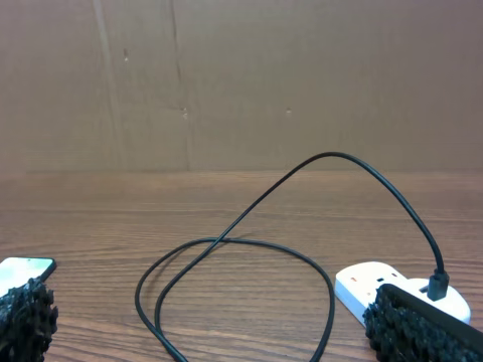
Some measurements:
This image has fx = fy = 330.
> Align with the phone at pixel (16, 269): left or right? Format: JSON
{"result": "left"}
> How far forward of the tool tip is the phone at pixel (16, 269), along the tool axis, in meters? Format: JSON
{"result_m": 0.245}
